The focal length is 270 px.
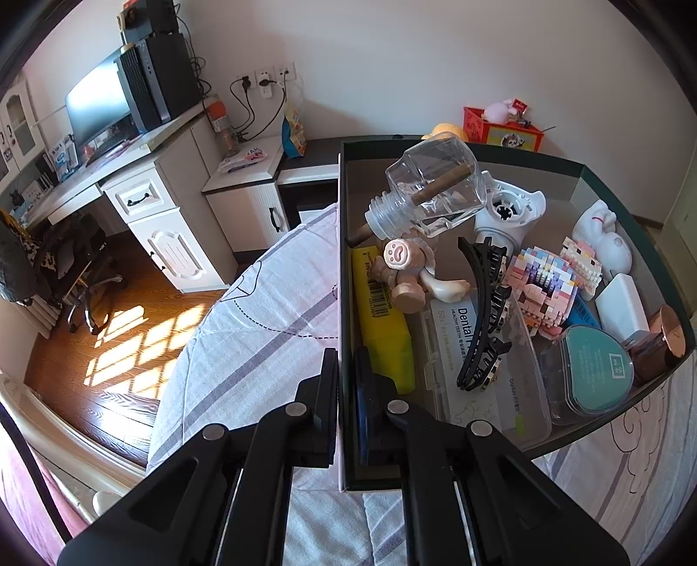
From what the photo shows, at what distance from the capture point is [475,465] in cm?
5.2

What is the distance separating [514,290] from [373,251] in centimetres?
9.2

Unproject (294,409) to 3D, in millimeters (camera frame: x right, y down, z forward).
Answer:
(-15, 37, 75)

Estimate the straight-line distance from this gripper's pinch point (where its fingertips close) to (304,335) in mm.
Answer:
38

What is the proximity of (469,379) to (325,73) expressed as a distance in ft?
3.83

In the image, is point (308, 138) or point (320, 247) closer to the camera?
point (320, 247)

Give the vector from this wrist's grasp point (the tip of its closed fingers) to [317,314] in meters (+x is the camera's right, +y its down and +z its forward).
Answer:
(-0.016, -0.018, 0.039)

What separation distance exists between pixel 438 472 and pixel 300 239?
191 millimetres

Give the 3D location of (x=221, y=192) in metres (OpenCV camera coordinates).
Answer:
(-0.444, -0.347, 0.869)

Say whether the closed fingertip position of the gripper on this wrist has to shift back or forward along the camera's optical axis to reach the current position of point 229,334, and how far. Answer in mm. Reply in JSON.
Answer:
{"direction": "forward", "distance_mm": 34}

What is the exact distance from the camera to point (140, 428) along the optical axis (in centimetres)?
73.7

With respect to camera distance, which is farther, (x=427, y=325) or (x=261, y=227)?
(x=261, y=227)

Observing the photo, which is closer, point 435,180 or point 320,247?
point 435,180

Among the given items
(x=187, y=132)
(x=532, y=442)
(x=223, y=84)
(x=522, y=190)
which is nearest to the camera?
(x=532, y=442)

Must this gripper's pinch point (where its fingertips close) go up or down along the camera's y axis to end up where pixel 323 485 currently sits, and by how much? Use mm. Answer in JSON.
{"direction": "down", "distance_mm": 64}

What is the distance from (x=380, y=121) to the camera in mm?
1005

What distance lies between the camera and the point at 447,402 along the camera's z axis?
0.327 ft

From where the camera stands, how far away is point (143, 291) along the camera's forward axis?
3.823ft

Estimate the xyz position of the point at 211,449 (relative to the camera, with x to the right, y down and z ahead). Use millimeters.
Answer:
(-35, 43, 56)

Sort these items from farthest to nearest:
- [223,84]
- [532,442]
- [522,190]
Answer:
[223,84], [522,190], [532,442]

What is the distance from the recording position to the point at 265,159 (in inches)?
35.20

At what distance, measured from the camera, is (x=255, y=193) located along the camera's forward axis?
0.88 m

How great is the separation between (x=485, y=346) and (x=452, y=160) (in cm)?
7.9

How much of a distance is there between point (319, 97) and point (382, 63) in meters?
0.30

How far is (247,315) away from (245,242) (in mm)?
1004

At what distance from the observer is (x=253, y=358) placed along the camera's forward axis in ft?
0.50

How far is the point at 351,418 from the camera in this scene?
0.283ft
